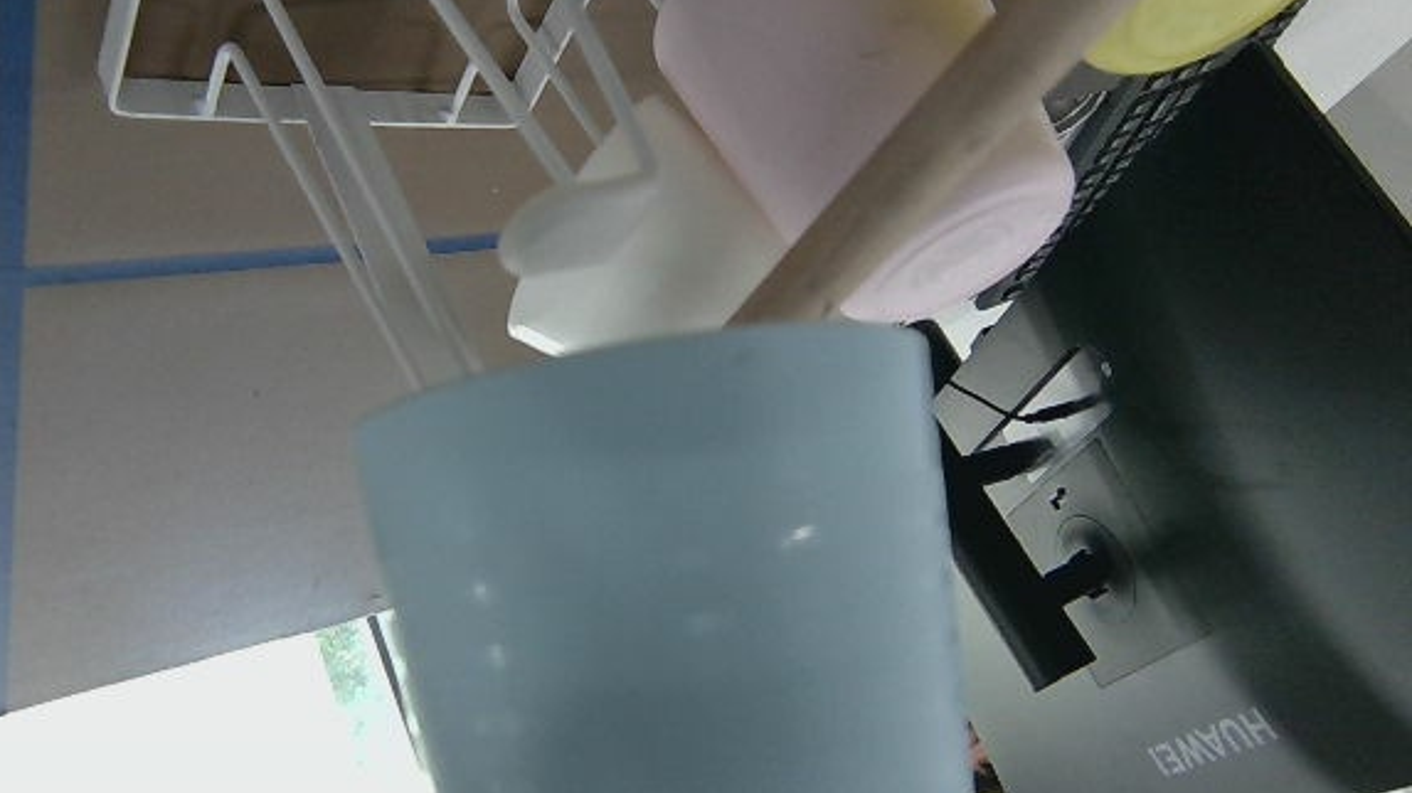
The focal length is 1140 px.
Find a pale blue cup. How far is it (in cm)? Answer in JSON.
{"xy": [664, 552], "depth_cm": 10.3}
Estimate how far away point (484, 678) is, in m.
0.11
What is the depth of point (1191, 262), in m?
0.57
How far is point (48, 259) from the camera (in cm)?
35.9
